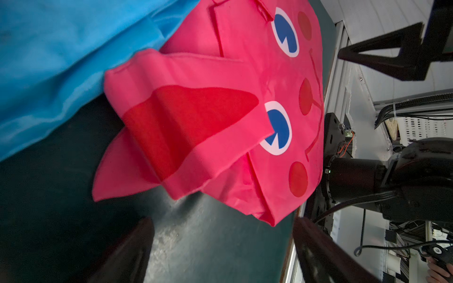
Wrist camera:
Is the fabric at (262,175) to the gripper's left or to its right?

Right for the fabric at (262,175).

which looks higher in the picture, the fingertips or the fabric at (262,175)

In the picture, the fabric at (262,175) appears higher than the fingertips.

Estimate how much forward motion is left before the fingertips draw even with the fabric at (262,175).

Approximately 39 mm.

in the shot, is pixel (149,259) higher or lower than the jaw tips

Pixel (149,259) is lower in the shot.

